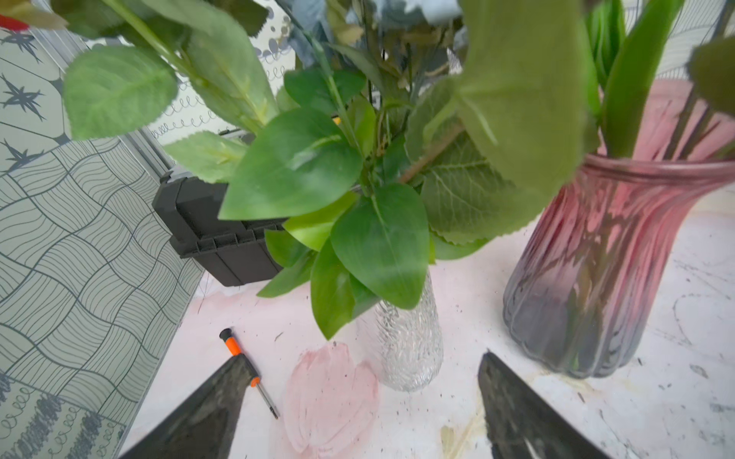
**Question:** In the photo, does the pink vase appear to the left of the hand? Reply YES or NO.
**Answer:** NO

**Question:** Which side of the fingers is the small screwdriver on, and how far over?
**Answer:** Left 18.7 cm

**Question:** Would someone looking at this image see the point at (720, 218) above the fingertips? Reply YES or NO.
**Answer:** YES

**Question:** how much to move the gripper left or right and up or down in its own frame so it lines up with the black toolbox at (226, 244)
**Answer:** Left 18.5 cm, then down 9.4 cm

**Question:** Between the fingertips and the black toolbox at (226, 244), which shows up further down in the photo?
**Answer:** The fingertips

